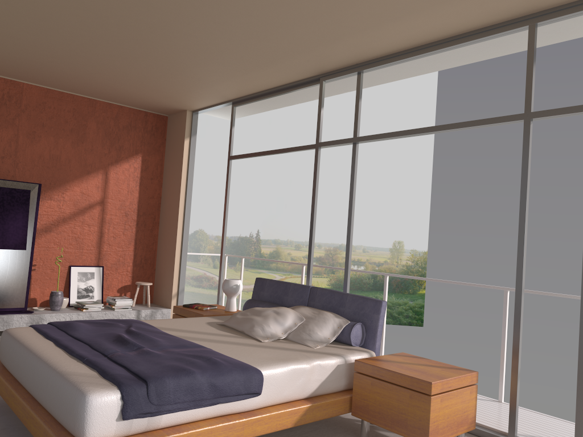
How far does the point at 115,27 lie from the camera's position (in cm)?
450

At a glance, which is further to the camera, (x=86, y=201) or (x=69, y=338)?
(x=86, y=201)

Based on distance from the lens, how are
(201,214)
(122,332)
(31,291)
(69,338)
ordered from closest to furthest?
1. (69,338)
2. (122,332)
3. (31,291)
4. (201,214)

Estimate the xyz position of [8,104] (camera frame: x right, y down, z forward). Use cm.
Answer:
(-356, -143, 634)

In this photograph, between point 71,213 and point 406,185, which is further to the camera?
point 406,185

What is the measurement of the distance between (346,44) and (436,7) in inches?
38.9

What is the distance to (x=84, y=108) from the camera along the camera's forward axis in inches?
274

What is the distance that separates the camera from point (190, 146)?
7.36m

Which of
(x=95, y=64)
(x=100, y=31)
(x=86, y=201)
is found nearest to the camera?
(x=100, y=31)

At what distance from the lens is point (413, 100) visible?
24707 millimetres

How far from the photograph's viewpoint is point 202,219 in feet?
79.3

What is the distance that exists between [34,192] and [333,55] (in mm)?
4000

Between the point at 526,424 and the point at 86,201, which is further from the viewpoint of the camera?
the point at 86,201

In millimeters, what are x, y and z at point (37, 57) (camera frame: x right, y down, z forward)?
(-2757, -1750, 5475)

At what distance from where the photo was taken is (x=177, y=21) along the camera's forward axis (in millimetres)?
4304

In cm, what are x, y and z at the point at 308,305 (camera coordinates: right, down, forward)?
(15, 80, 462)

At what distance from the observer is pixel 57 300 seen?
6361 mm

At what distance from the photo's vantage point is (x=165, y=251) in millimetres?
7476

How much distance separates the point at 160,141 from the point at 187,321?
12.8 feet

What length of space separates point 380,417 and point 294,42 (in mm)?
3215

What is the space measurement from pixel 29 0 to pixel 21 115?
2.74 metres

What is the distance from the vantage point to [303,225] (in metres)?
24.3

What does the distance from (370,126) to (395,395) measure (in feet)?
73.1
